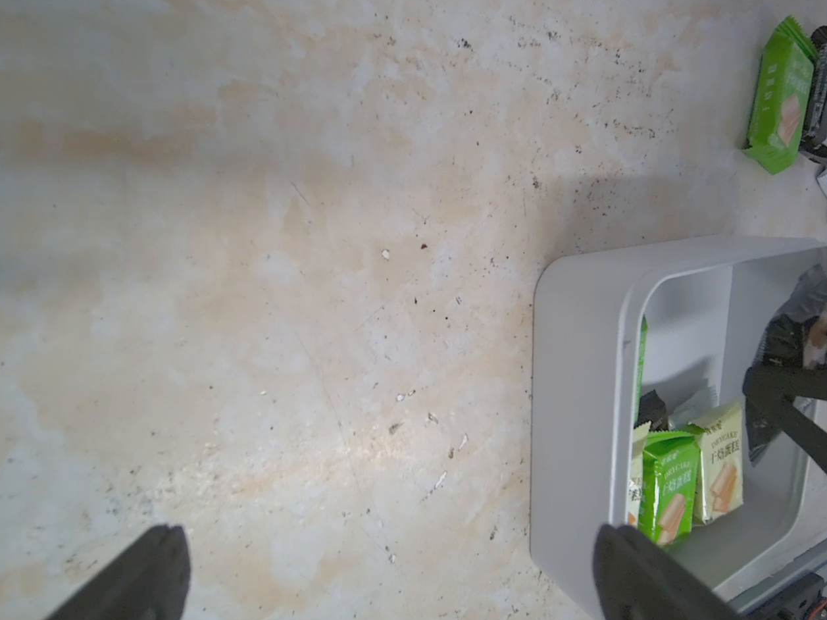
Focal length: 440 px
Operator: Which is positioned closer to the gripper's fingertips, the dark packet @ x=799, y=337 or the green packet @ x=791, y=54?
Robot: The dark packet.
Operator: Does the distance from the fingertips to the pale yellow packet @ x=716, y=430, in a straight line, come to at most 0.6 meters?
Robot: Yes.
